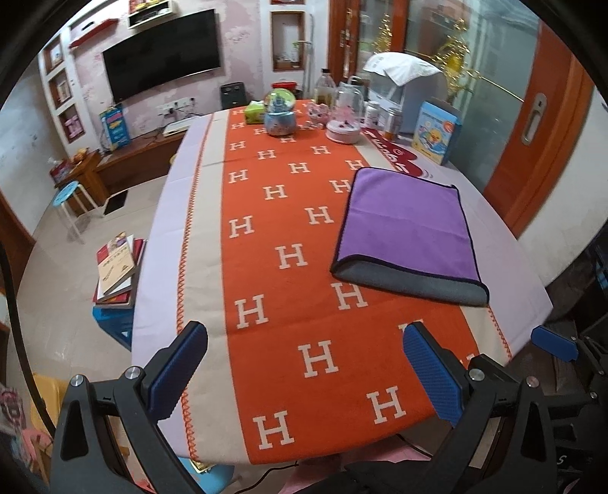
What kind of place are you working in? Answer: A room in a home
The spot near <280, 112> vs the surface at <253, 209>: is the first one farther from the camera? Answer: yes
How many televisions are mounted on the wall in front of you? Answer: One
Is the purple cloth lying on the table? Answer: Yes, it is
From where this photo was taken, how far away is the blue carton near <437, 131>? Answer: 544 mm
